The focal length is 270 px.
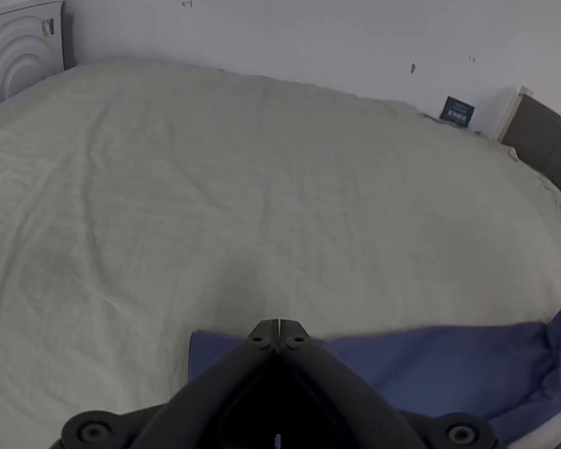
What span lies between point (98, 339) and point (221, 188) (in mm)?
254

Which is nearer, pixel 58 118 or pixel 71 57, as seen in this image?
pixel 58 118

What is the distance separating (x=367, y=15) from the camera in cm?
80.1

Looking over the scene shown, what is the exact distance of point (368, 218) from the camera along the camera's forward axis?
0.393m

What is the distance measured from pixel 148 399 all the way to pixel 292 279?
0.191 m

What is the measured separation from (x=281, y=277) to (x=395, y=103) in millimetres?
1019

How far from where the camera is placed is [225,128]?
50.8 centimetres

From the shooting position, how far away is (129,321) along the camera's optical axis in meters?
0.221

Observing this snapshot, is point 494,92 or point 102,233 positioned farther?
point 494,92

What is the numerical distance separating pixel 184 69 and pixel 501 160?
121.5cm

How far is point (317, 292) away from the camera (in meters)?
0.289

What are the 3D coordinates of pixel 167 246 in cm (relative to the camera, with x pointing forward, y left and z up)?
(29.2, 13.0, -2.6)

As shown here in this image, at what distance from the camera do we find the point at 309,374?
7.5 cm

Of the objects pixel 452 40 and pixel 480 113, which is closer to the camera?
pixel 452 40

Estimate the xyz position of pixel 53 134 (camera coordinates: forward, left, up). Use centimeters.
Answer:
(39.8, 46.5, 17.5)

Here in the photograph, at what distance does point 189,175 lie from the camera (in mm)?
384

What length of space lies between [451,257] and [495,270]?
0.348 feet

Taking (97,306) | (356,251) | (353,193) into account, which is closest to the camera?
(97,306)

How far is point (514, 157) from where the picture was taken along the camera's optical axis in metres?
0.808

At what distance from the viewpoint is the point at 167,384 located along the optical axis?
191mm

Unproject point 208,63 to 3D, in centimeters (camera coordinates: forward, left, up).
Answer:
(96.7, 30.2, 67.2)

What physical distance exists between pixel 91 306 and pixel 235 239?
0.591 feet

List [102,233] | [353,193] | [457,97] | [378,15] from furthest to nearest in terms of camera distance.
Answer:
1. [457,97]
2. [378,15]
3. [353,193]
4. [102,233]
